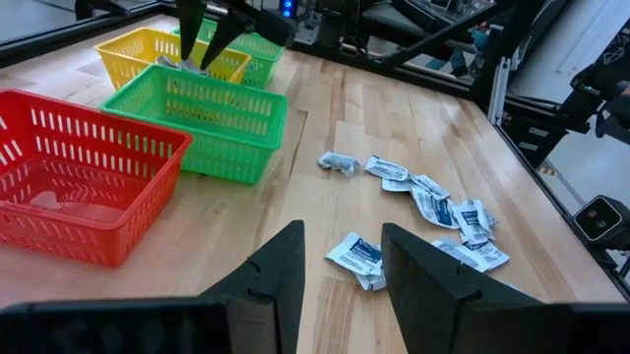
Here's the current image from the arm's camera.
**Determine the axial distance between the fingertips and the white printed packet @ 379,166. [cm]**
29.4 centimeters

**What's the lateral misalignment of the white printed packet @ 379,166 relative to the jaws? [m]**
0.068 meters to the right

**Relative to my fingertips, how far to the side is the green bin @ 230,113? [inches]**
4.6 inches to the left

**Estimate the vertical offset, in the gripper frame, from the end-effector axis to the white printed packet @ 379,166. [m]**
0.068 meters down

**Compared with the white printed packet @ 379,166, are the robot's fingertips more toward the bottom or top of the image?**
bottom

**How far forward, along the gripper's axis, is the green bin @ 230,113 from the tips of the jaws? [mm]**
290 millimeters

